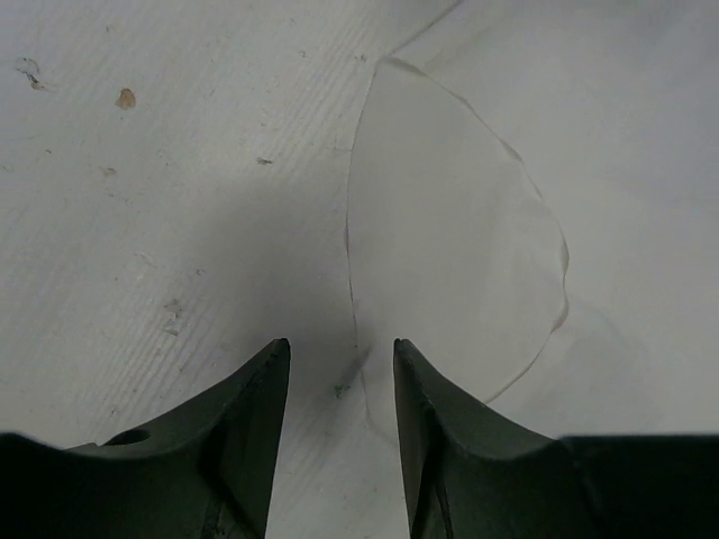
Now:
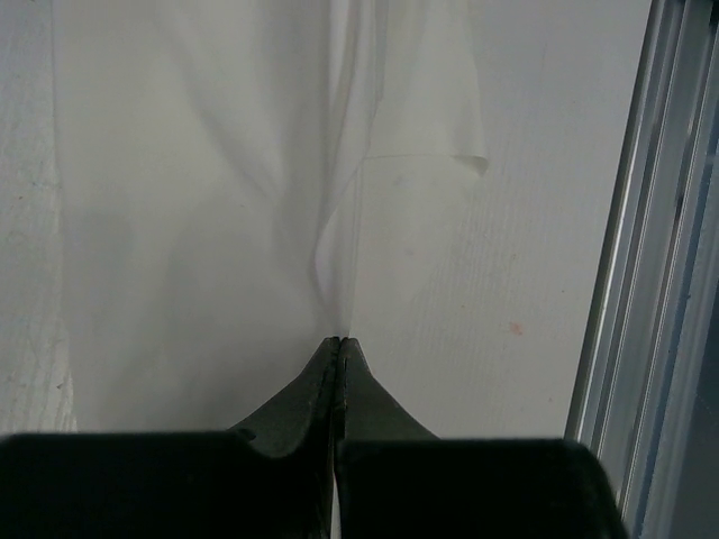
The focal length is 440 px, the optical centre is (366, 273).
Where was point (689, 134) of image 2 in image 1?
out of view
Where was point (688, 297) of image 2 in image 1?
out of view
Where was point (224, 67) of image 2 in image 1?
out of view
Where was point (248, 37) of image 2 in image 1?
out of view
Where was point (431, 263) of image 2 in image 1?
out of view
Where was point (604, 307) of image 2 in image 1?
out of view
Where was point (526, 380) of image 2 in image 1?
out of view
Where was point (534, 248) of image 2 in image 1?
out of view
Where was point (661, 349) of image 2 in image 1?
out of view
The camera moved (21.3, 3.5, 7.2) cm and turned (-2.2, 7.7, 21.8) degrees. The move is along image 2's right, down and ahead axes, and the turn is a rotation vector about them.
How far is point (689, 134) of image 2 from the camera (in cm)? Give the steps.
In image 1: out of view, so can't triangulate
Depth by eye ≈ 25.1 cm
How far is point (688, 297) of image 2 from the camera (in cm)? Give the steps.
In image 1: out of view, so can't triangulate
Depth by eye ≈ 25.8 cm
